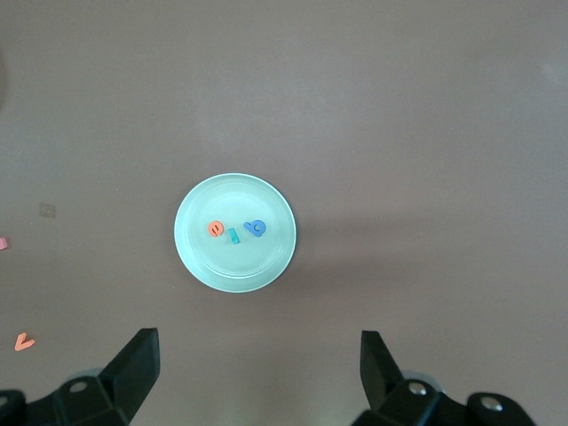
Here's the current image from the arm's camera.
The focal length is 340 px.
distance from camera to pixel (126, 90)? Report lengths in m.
0.549 meters
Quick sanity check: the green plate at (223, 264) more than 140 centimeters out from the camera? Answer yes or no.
no
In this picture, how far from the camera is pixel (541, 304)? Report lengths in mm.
583 millimeters
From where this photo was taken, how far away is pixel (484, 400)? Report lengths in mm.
98 millimeters
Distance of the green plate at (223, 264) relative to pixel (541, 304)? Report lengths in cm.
55.0 centimeters
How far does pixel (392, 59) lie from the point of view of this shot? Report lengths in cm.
52.9 centimeters
